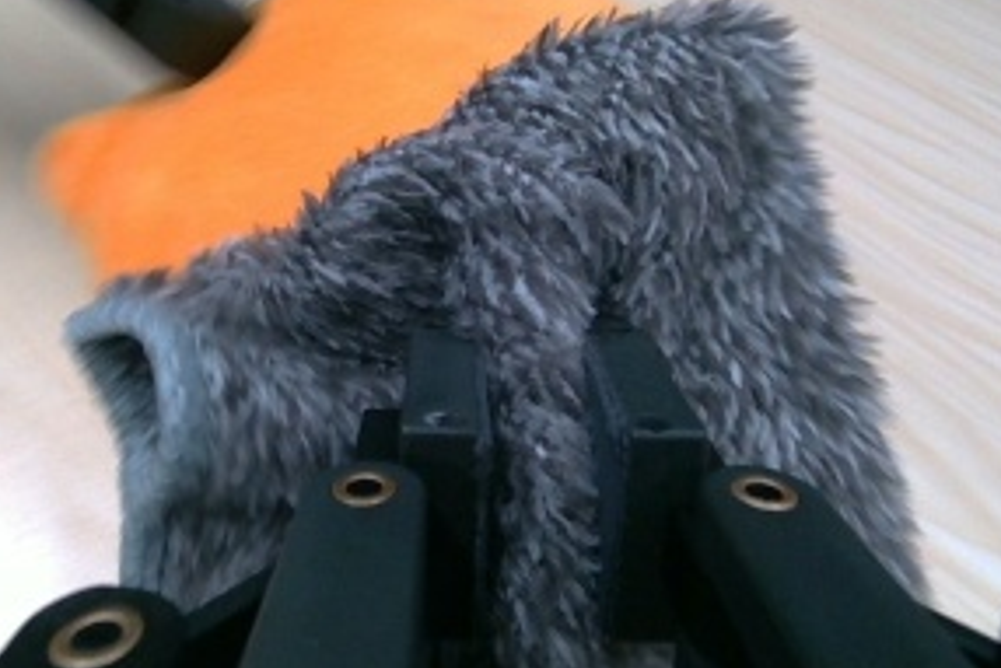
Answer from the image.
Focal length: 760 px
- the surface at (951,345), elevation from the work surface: 0 centimeters
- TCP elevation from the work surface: 8 centimeters
